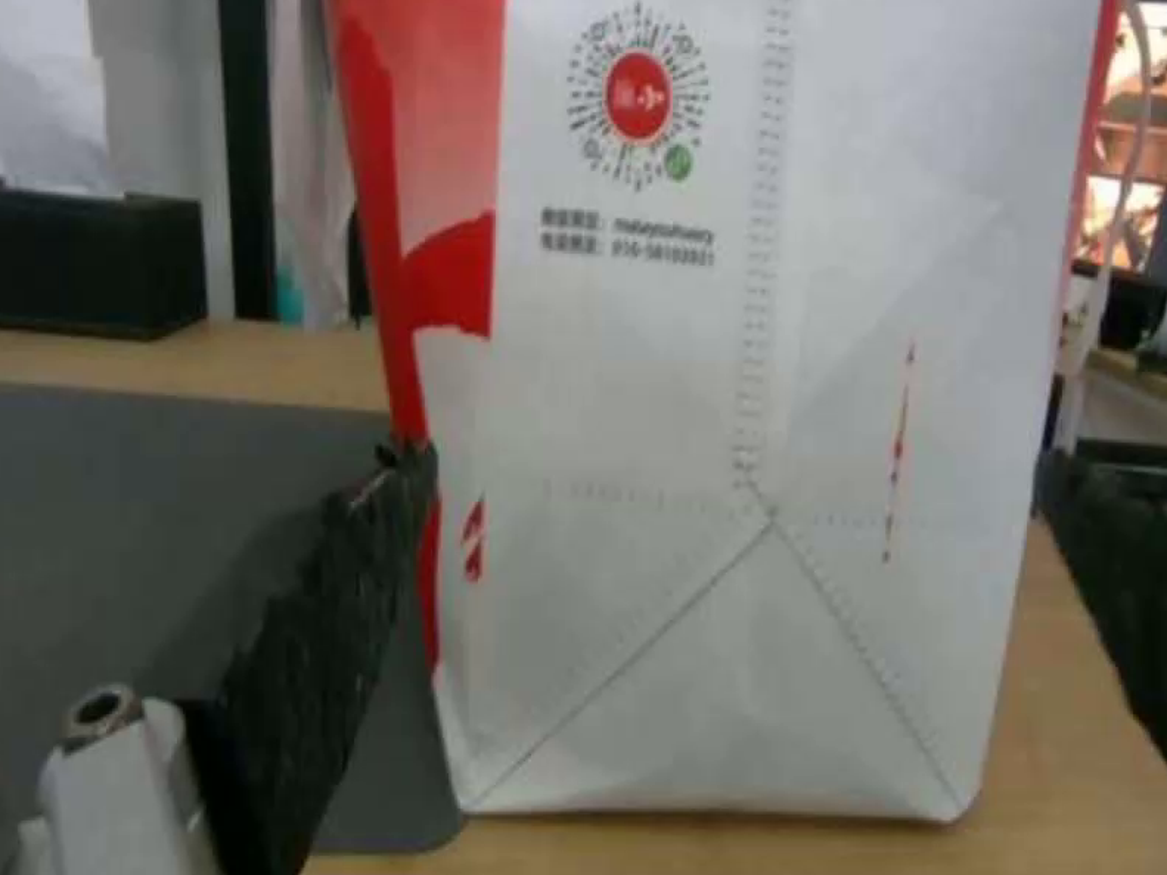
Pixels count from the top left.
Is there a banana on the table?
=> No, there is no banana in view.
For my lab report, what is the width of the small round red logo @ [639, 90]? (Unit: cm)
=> 2.1 cm
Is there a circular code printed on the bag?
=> Yes, a circular code is printed near the top of the bag.
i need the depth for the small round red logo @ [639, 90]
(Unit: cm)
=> 22.6 cm
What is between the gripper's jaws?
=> A white and red paper bag
